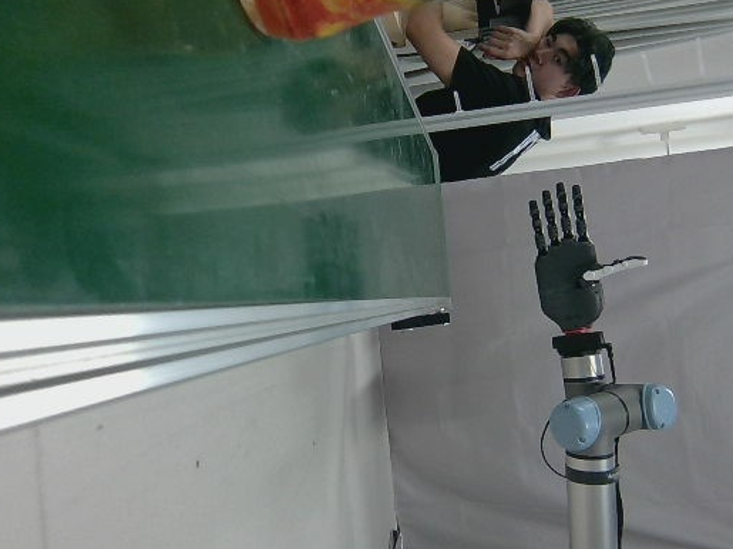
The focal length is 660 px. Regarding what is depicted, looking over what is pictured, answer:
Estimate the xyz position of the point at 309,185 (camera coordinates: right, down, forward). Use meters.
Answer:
(-0.027, -0.042, 0.315)

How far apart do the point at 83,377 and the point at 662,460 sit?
1521mm

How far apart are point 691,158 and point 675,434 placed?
1.991 ft

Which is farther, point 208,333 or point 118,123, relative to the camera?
point 208,333

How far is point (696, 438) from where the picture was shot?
140.6 cm

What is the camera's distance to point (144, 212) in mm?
159

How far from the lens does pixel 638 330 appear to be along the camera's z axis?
1.434 metres

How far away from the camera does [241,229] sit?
0.724 ft

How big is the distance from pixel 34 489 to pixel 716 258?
139.8cm

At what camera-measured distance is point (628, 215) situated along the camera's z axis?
1439 mm

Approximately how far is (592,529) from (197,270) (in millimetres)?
986

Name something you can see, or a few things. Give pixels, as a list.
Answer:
- person [520,67]

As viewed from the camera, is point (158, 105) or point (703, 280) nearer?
point (158, 105)

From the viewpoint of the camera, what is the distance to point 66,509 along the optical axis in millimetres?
428

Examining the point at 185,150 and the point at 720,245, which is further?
the point at 720,245

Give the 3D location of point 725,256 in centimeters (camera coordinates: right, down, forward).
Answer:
(78.0, -3.9, 140.0)

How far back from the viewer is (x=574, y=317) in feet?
3.744

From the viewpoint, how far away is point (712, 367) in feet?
4.601
